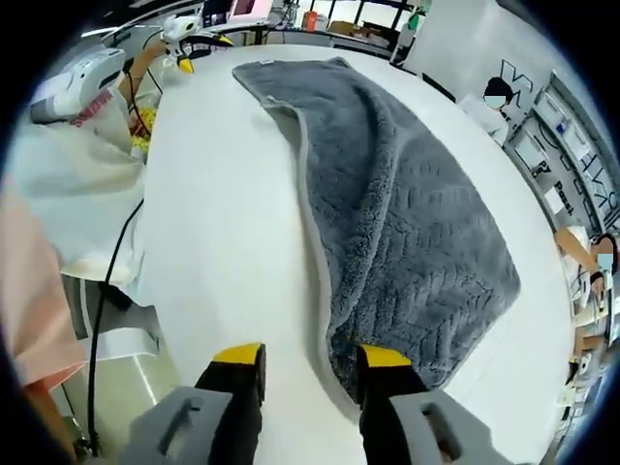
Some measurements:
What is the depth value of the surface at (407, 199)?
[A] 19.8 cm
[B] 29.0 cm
[A]
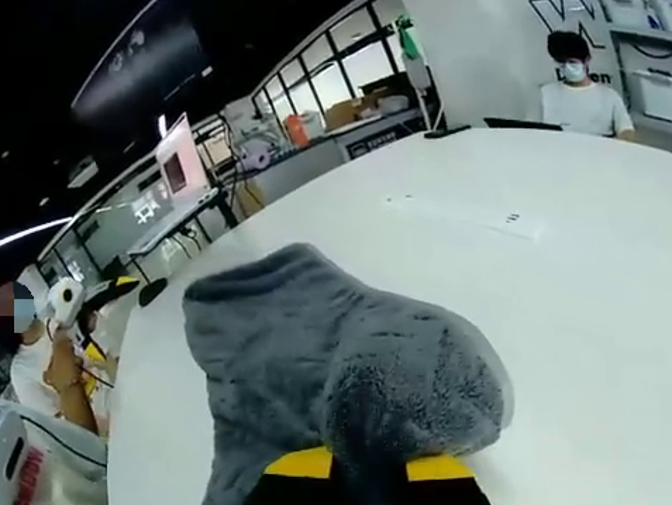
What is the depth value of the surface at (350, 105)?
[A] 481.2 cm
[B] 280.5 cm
[B]
